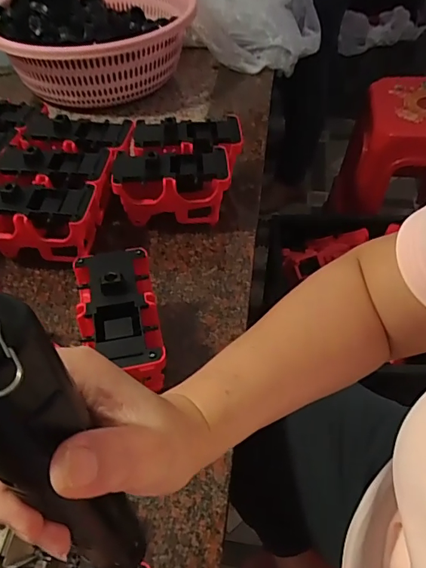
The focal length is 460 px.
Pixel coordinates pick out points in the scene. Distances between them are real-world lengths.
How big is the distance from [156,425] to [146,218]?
50.3cm

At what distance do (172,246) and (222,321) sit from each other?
0.15m

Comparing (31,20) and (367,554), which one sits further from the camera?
(31,20)

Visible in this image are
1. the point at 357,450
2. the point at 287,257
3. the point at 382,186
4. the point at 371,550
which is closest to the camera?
the point at 371,550

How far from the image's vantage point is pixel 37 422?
0.459ft

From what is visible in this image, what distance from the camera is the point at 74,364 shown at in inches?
7.23

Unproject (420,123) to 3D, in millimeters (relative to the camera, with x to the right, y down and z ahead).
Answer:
(508, -391, 1185)

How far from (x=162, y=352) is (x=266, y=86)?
723mm

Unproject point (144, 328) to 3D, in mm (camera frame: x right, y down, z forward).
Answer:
(-67, 43, 441)

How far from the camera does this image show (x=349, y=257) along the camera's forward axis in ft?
1.17

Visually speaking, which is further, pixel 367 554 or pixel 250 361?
pixel 367 554

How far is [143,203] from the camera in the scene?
620 mm

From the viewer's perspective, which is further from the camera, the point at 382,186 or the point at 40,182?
the point at 382,186

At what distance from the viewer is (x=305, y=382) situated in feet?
0.96

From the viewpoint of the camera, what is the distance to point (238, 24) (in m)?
0.94

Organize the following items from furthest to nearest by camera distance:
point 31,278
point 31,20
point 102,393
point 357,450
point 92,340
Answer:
point 31,20, point 31,278, point 357,450, point 92,340, point 102,393

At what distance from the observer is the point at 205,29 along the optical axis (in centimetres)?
96.7

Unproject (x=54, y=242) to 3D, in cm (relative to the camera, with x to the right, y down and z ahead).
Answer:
(-20.0, -5.2, 57.2)

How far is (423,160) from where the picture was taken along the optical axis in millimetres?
1193

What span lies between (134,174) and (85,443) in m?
0.51

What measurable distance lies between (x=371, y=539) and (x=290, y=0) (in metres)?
1.14

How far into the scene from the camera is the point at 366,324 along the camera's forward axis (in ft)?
1.06

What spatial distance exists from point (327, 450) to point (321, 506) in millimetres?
69
